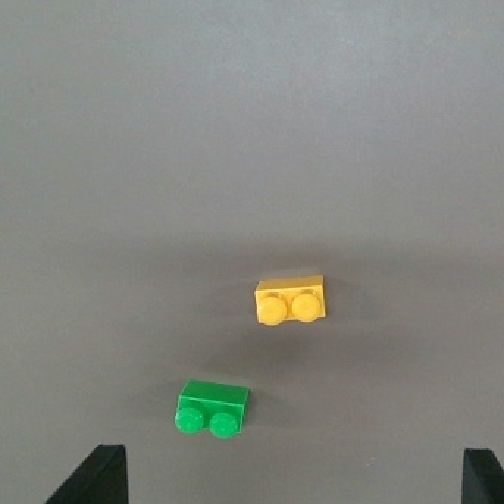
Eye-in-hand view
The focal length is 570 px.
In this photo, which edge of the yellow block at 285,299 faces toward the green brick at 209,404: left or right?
left

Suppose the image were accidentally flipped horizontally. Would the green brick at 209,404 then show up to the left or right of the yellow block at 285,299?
right

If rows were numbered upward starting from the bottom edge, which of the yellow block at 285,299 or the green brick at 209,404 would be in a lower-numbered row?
the green brick

